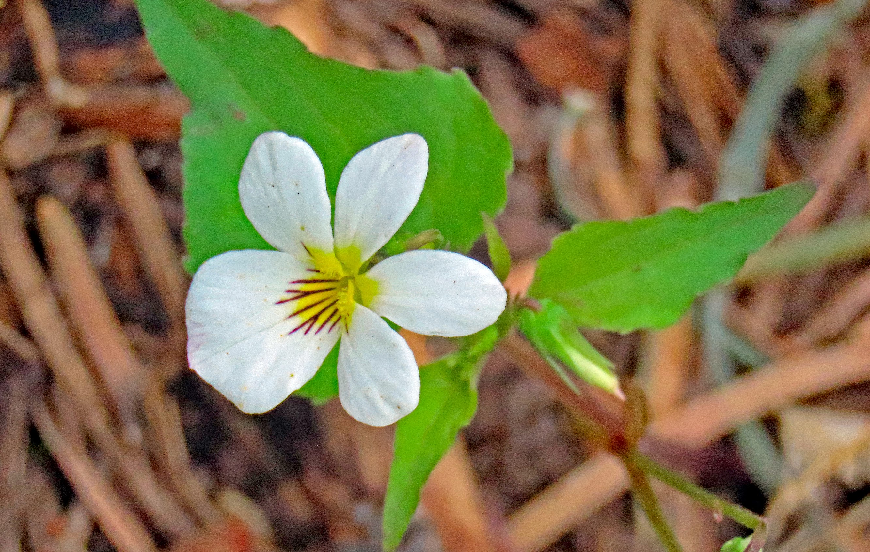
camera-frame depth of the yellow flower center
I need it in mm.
Approximately 76 mm.
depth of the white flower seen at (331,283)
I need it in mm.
Approximately 76 mm.
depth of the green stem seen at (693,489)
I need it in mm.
Approximately 81 mm.
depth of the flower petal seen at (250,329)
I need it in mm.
Approximately 71 mm.
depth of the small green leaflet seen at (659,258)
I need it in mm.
Approximately 79 mm.
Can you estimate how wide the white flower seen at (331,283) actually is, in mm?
Approximately 21 mm.
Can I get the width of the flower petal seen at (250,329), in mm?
Approximately 11 mm.
